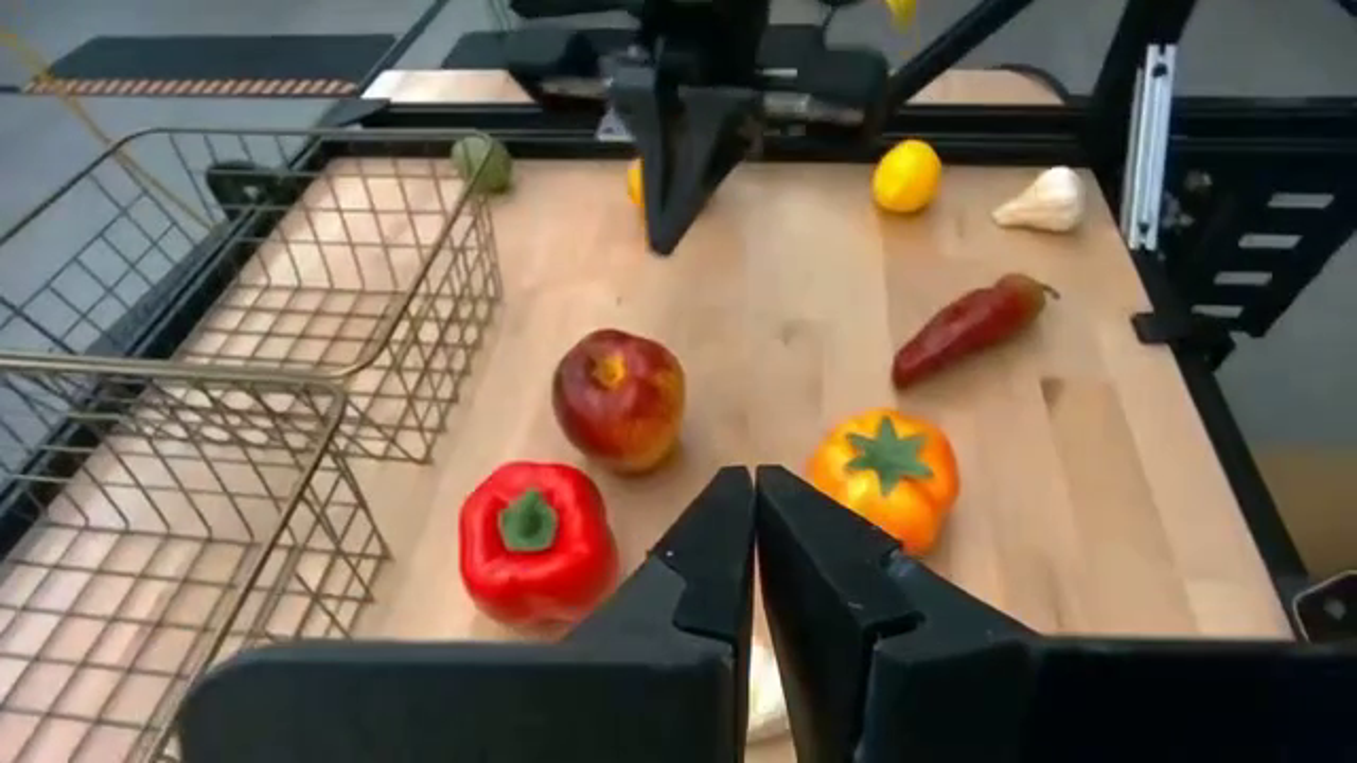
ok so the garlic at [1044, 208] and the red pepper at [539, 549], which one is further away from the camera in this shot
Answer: garlic
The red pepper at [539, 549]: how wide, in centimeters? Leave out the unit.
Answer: 7
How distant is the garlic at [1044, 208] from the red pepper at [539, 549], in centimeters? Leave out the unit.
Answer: 49
